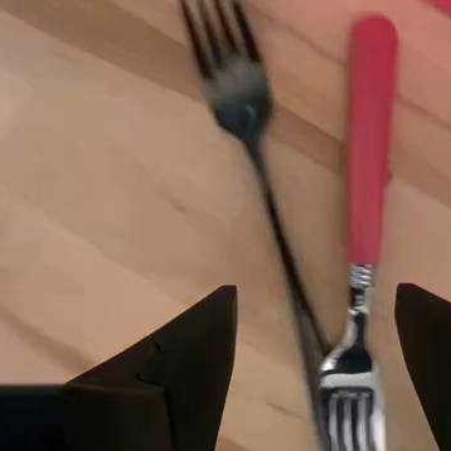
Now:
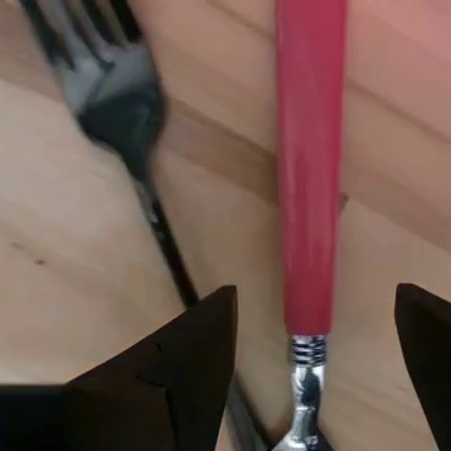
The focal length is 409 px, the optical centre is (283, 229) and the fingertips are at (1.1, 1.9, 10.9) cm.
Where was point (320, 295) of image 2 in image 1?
[372, 238]
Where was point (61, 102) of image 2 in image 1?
[204, 104]
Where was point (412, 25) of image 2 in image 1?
[443, 58]
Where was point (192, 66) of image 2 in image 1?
[292, 82]
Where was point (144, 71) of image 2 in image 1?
[258, 83]
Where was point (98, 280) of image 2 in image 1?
[220, 226]
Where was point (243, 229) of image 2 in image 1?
[321, 194]
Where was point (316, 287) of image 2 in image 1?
[370, 233]
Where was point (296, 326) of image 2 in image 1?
[354, 260]
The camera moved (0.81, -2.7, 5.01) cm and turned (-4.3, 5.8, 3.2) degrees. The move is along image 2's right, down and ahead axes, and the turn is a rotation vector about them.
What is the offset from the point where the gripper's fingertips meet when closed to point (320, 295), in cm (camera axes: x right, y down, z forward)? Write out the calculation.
Same point in image 1: (372, 238)
Lens distortion: small
Corrected for the turn = (372, 238) rotated by (4.3, -5.8, -3.2) degrees = (329, 204)
Parallax in y = 204 - 295 = -91 px
Pixels from centre = 204 - 229 = -25 px
Depth = (focal length · move down - pixels from centre · move ahead) / parallax = (409 · (-2.7) - (-25) · 5.01) / (-91) = (-1104.3 - (-125.25)) / (-91) = -979.05 / (-91) = 10.8 cm
Right of the camera = (x - centre x) · depth / focal length = (320 - 283) · 10.8 / 409 = 1.0 cm
Down from the camera = (y - centre y) · depth / focal length = (295 - 229) · 10.8 / 409 = 1.7 cm
Offset = (right, down, depth) - fingertips = (1.0, 1.7, 10.8) - (1.1, 1.9, 10.9) = (-0.1, -0.2, -0.1) cm
Would closing now pinch that exact spot? yes
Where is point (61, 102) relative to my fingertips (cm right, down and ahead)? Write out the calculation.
Same point in image 1: (204, 104)
Lens distortion: small
Corrected for the turn = (204, 104) rotated by (4.3, -5.8, -3.2) degrees = (149, 72)
Parallax in x = 149 - 61 = 88 px
Pixels from centre = 149 - 283 = -134 px
Depth = (focal length · move right - pixels from centre · move ahead) / parallax = (409 · 0.81 - (-134) · 5.01) / 88 = (331.29 - (-671.34)) / 88 = 1002.63 / 88 = 11.4 cm
Right of the camera = (x - centre x) · depth / focal length = (61 - 283) · 11.4 / 409 = -6.2 cm
Down from the camera = (y - centre y) · depth / focal length = (102 - 229) · 11.4 / 409 = -3.5 cm
Offset = (right, down, depth) - fingertips = (-6.2, -3.5, 11.4) - (1.1, 1.9, 10.9) = (-7.3, -5.4, 0.5) cm
Would closing now pinch that exact spot? no
